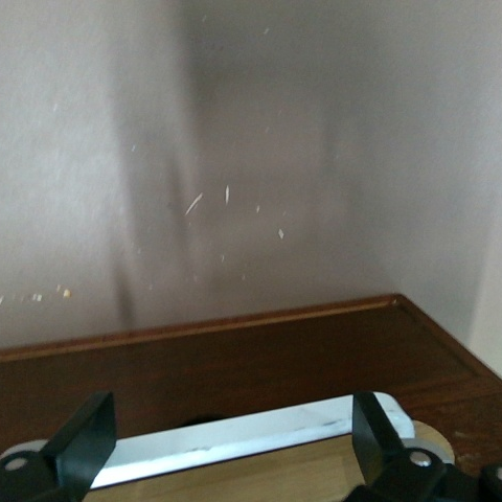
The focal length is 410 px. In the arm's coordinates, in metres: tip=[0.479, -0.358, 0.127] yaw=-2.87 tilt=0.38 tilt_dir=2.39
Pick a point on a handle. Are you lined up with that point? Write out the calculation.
Handle: pixel (235, 440)
Where the gripper would land: (203, 269)
Gap right in the image ≈ 0.000 m
Gap up in the image ≈ -0.012 m
Image right, in the arm's axes = (cos(yaw), sin(yaw)) = (cos(-2.87), sin(-2.87)) = (-0.963, -0.268)
Image up, in the arm's axes = (-sin(yaw), cos(yaw)) = (0.268, -0.963)
Move = gap right · image right + gap up · image up = 0.000 · (-0.963, -0.268) + (-0.012) · (0.268, -0.963) = (-0.003, 0.012) m
Goal = tip + move = (0.479, -0.358) + (-0.003, 0.012) = (0.476, -0.346) m
Length of the move = √((-0.003)² + 0.012²) = 0.012 m
Lined up (within 0.02 m)? 0.012 < 0.02, so yes
